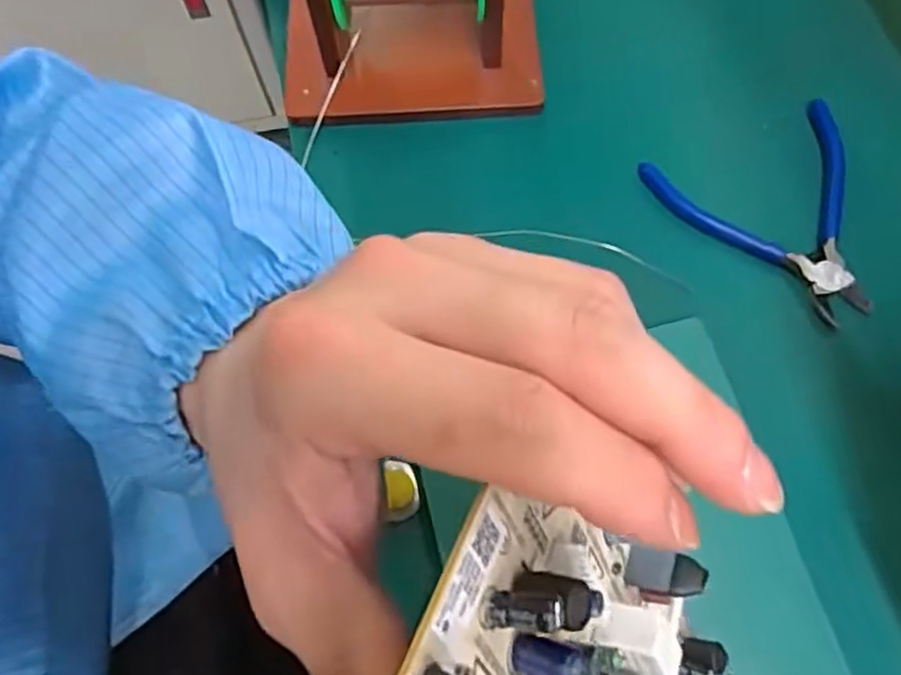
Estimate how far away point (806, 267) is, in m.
0.354
